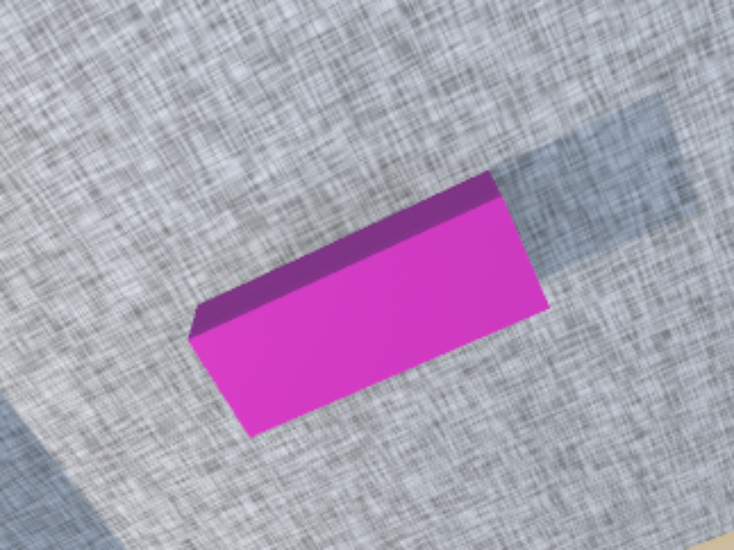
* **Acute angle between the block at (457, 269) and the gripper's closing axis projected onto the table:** 25 deg
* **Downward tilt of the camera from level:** 67 deg
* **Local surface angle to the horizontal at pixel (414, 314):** 0 deg
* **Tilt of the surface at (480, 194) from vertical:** 1 deg
